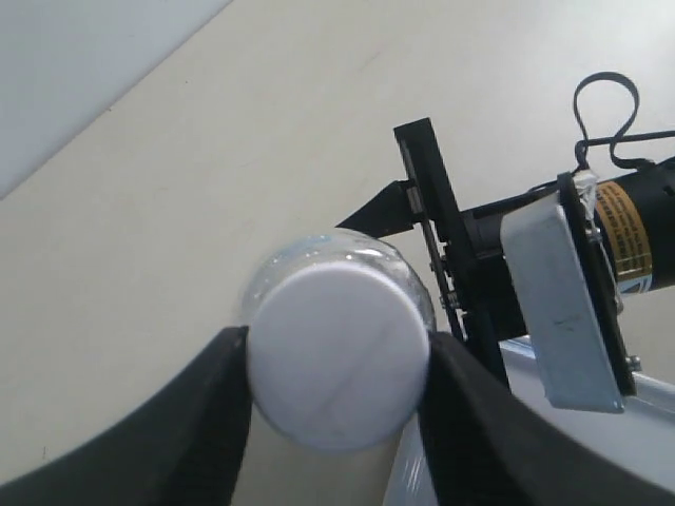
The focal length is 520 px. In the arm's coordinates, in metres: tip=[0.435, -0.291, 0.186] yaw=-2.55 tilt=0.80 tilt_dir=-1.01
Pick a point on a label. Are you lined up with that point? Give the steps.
Label: pixel (624, 227)
Where the gripper would land if lowered straight down: (327, 434)
Error right in the picture ≈ 0.125 m
Error up in the picture ≈ 0.075 m
Picture right, in the arm's axes = (cos(yaw), sin(yaw)) = (cos(-2.55), sin(-2.55)) = (-0.830, -0.558)
Picture up, in the arm's axes = (-sin(yaw), cos(yaw)) = (0.558, -0.830)
Move = error right × picture right + error up × picture up = 0.125 × (-0.830, -0.558) + 0.075 × (0.558, -0.830) = (-0.062, -0.132) m
Target = tip + move = (0.435, -0.291) + (-0.062, -0.132) = (0.373, -0.423) m
Distance to move = √((-0.062)² + (-0.132)²) = 0.146 m
Lined up (within 0.02 m)? 0.146 ≥ 0.02, so no
